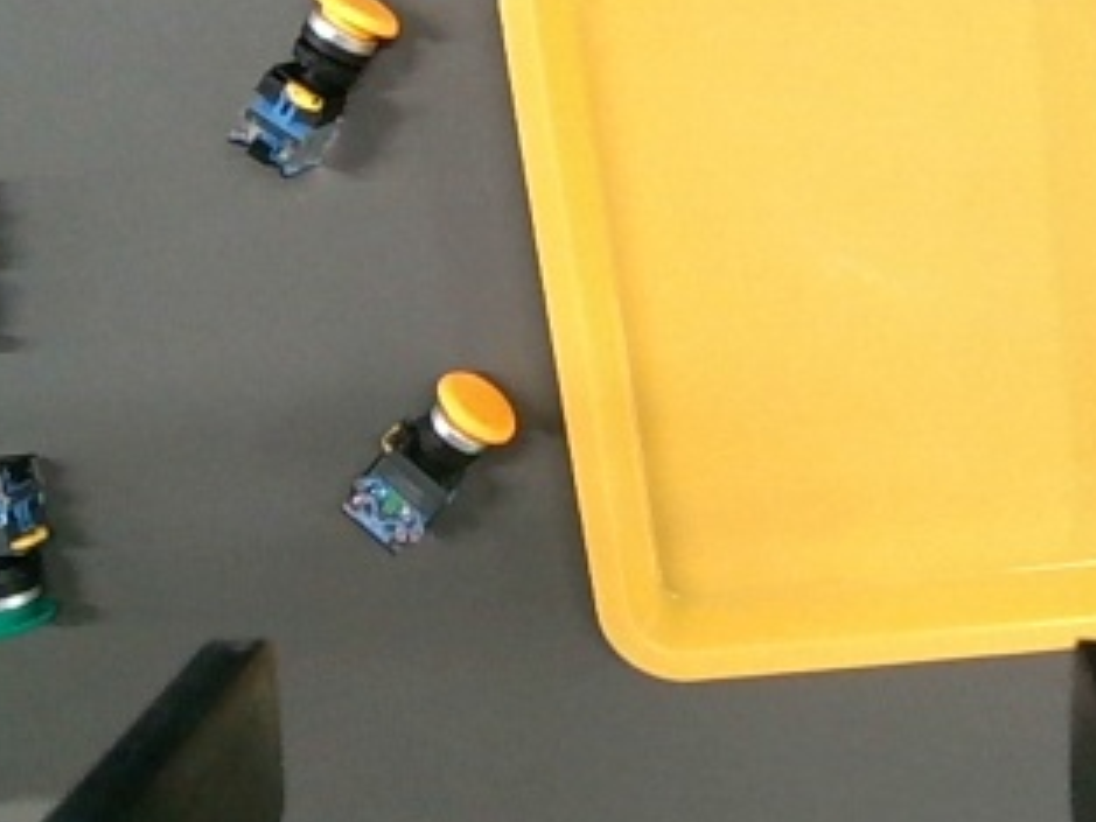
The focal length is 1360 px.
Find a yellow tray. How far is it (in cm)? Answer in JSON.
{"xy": [856, 120], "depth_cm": 56.6}
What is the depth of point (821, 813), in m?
0.630
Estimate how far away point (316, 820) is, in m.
0.650
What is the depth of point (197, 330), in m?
0.607
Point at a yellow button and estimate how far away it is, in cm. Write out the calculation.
Pixel: (474, 407)
Edges: (445, 376), (507, 438)
Size in the image = √((507 - 445)² + (438 - 376)²) = 88 px
True size ≈ 3.8 cm
Distance = focal length × true size / size in the image = 1360 × 3.8 / 88 = 58.7 cm
